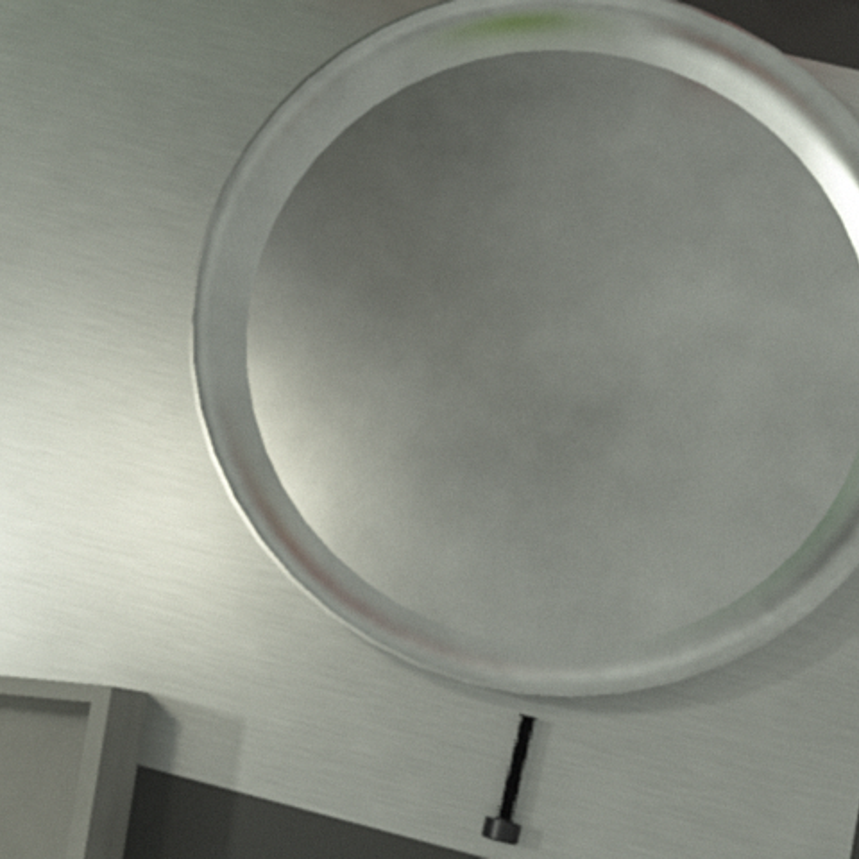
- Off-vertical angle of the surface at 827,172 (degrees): 62
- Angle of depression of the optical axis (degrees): 76
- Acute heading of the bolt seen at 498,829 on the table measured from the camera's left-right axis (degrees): 75
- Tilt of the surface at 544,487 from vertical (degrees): 90
